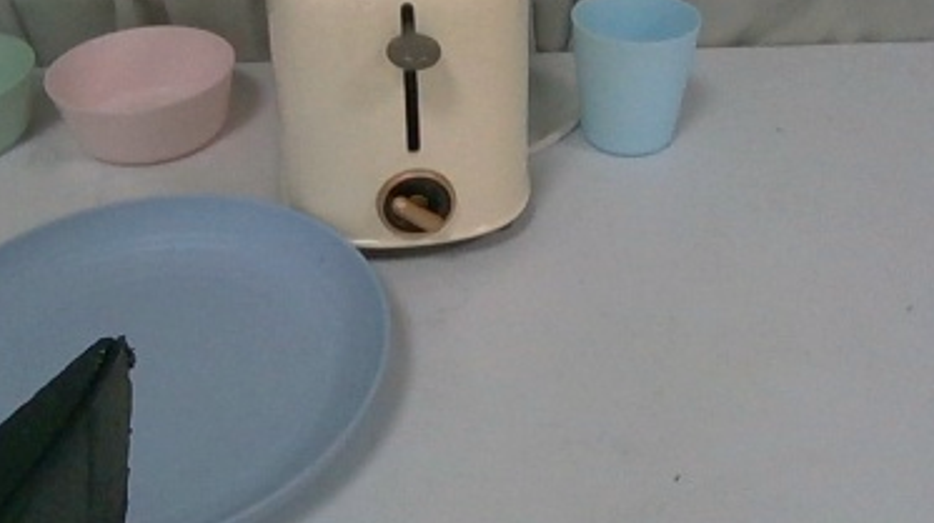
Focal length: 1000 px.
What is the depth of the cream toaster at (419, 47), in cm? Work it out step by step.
Physical size ≈ 12.7 cm
Endpoints: (274, 56), (529, 41)
Size in pixels = sqrt((529 - 274)^2 + (56 - 41)^2) = 255 px
Depth = focal length * physical size / size in pixels = 1000 * 12.7 / 255 = 49.8 cm
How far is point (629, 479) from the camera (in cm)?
40.8
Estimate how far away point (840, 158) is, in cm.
60.9
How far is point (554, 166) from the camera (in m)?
0.606
